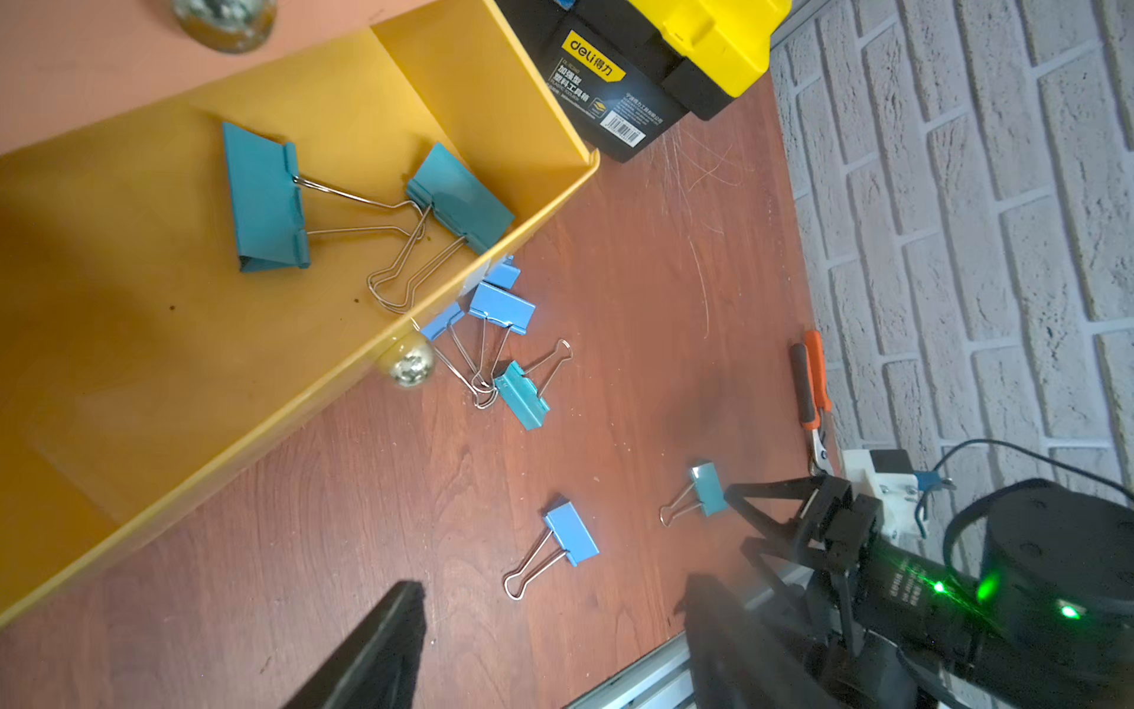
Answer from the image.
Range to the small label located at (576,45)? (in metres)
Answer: The small label located at (576,45) sits about 0.307 m away.
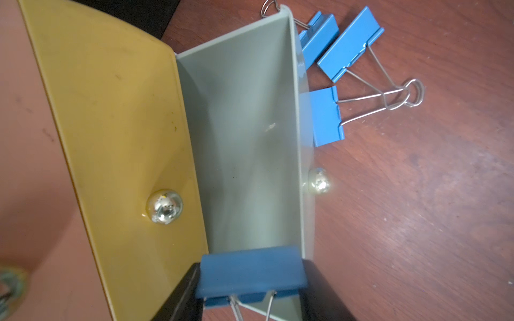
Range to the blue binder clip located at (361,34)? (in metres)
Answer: The blue binder clip located at (361,34) sits about 0.159 m away.
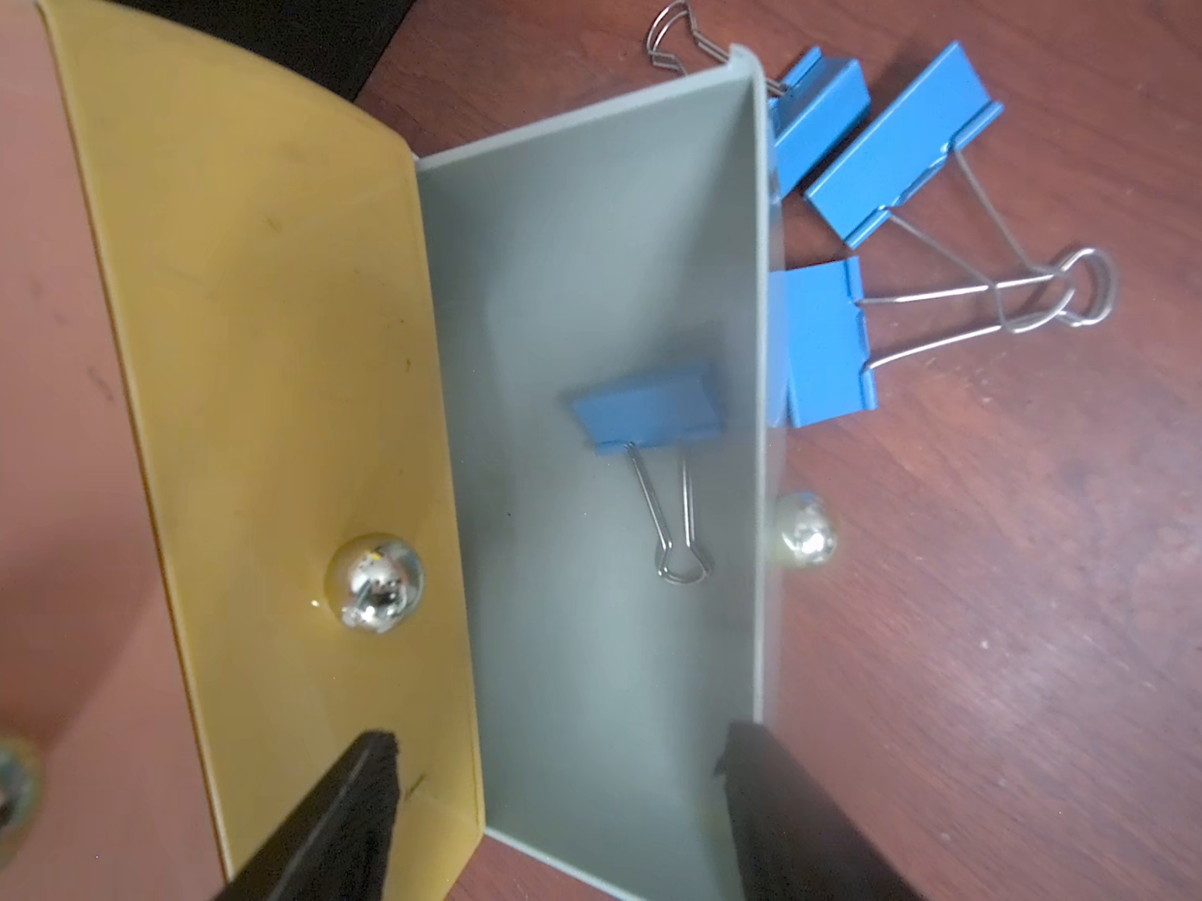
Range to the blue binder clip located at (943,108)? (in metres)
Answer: The blue binder clip located at (943,108) sits about 0.162 m away.
